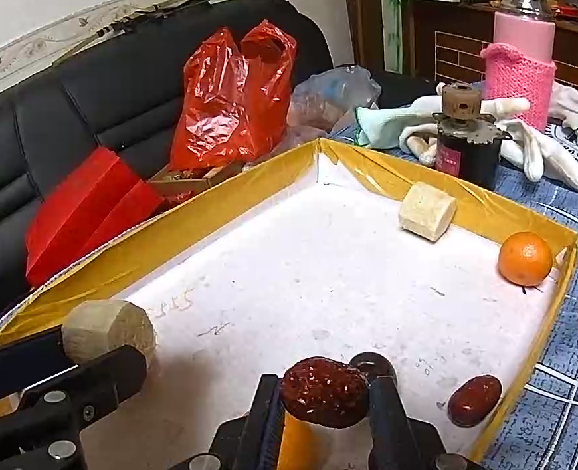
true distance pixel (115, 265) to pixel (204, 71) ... 0.70 m.
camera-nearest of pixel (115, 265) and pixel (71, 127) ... Pixel (115, 265).
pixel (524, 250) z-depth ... 0.22 m.
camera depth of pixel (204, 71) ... 0.84 m.
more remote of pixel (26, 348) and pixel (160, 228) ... Pixel (160, 228).
